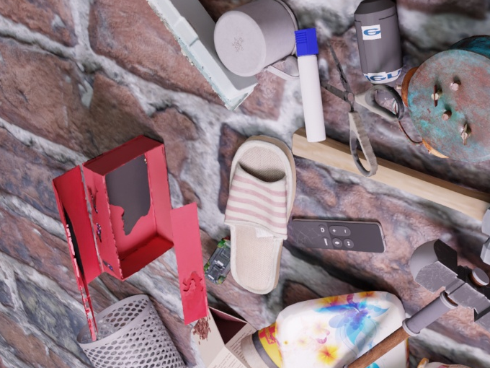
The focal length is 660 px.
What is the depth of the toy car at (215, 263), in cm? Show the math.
Opposite edges: (230, 240), (206, 278)
Actual size across the view ≈ 7.3 cm
Size in the image = √((230 - 206)² + (278 - 240)²) = 45 px
Depth = focal length · actual size / size in the image = 660 · 7.3 / 45 = 107.1 cm
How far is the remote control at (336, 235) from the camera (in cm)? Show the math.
Opposite edges: (287, 233), (383, 237)
Actual size across the view ≈ 13.4 cm
Size in the image = √((383 - 287)² + (237 - 233)²) = 96 px
Depth = focal length · actual size / size in the image = 660 · 13.4 / 96 = 92.1 cm
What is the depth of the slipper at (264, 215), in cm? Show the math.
Opposite edges: (269, 137), (248, 291)
Actual size across the view ≈ 22.8 cm
Size in the image = √((269 - 248)² + (291 - 137)²) = 155 px
Depth = focal length · actual size / size in the image = 660 · 22.8 / 155 = 97.1 cm
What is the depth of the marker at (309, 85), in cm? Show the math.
Opposite edges: (304, 28), (316, 142)
Actual size across the view ≈ 13.9 cm
Size in the image = √((316 - 304)² + (142 - 28)²) = 115 px
Depth = focal length · actual size / size in the image = 660 · 13.9 / 115 = 79.8 cm
